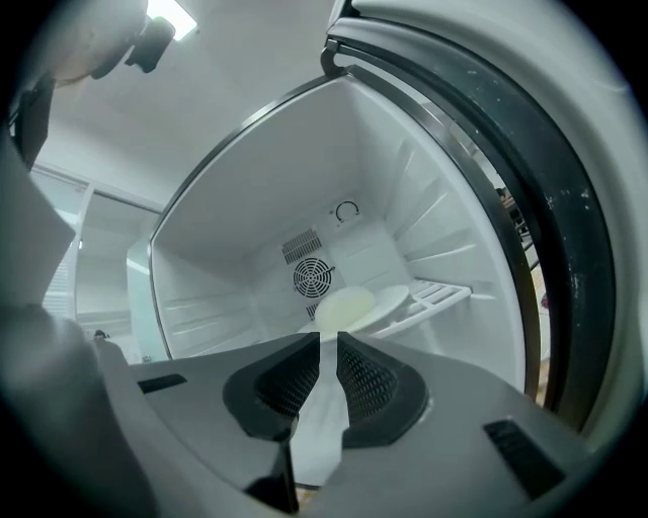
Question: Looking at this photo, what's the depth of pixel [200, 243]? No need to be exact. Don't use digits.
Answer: ten inches

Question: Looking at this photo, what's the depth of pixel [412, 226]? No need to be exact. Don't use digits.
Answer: six inches

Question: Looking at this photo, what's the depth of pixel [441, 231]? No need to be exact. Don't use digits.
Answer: four inches

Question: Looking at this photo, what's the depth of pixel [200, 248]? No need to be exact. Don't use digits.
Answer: ten inches

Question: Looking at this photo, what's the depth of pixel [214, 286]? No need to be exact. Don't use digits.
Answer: eleven inches

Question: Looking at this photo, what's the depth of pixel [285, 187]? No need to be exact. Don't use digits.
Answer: nine inches

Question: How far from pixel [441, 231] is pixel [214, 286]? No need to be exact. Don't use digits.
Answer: fifteen inches

